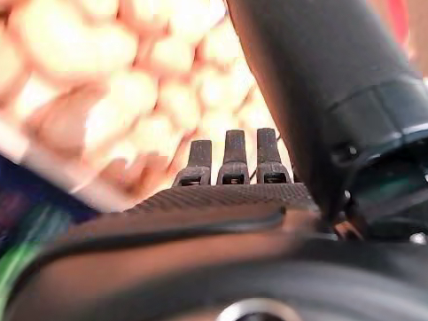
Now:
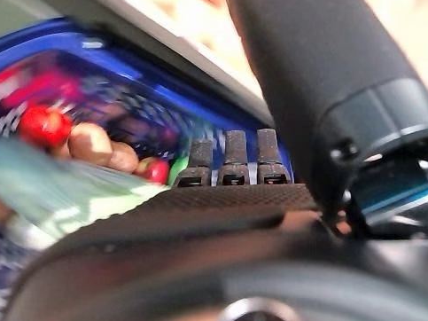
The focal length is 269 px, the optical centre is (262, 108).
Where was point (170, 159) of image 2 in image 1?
[1, 245]
